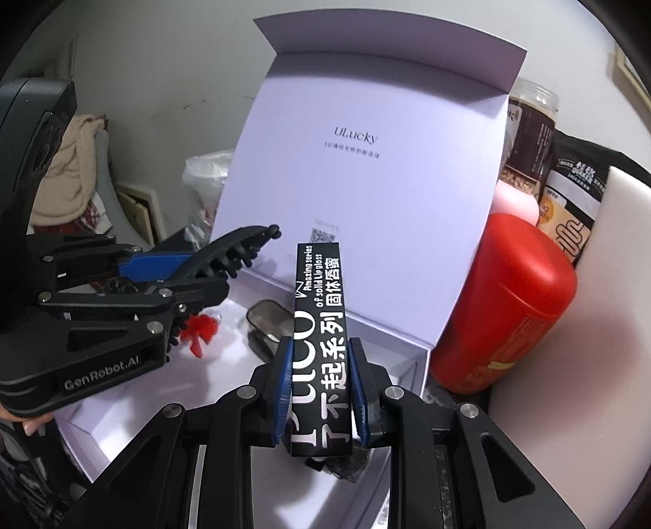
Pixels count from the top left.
> Locate a slim glossy black carton with one point.
(320, 346)
> Locate the smooth red jar with one point.
(512, 302)
